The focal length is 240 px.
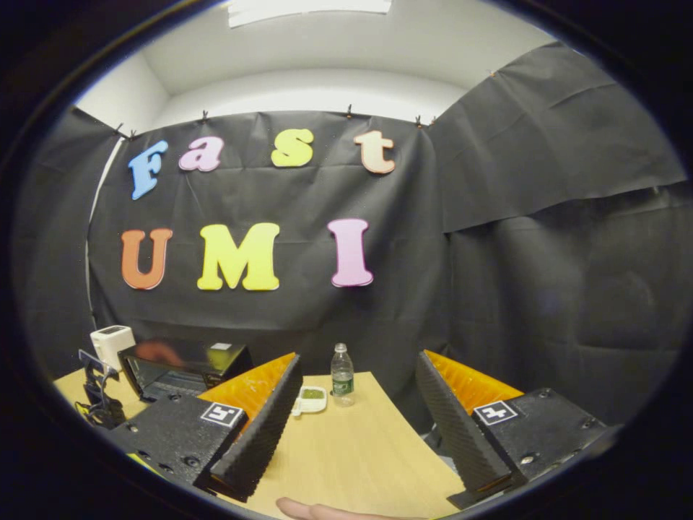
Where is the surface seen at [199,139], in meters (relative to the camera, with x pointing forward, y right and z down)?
(0.817, -0.718, -0.669)

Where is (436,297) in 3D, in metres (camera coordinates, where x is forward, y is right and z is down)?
(0.903, 0.374, 0.178)

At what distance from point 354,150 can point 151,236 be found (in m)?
1.02

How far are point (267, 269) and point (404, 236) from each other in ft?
1.89

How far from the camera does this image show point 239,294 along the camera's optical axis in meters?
0.85

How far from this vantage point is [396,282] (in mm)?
926

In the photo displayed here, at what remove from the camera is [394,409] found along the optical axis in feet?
1.70

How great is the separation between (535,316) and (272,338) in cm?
92.2

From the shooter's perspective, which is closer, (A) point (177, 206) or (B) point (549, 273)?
(B) point (549, 273)

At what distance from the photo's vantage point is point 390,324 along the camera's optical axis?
0.91m

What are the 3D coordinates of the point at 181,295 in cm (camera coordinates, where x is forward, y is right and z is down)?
(78.5, -69.3, 16.5)

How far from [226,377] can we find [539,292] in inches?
32.05

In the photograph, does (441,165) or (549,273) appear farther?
(441,165)

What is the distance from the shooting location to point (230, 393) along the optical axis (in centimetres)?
8.6

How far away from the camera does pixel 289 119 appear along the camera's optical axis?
903mm

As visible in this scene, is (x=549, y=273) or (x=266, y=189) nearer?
(x=549, y=273)

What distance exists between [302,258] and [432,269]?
53.3 cm

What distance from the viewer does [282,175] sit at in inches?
35.20

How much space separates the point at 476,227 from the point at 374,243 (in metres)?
0.40

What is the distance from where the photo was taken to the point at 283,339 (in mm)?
850

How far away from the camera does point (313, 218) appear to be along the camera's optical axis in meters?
0.91
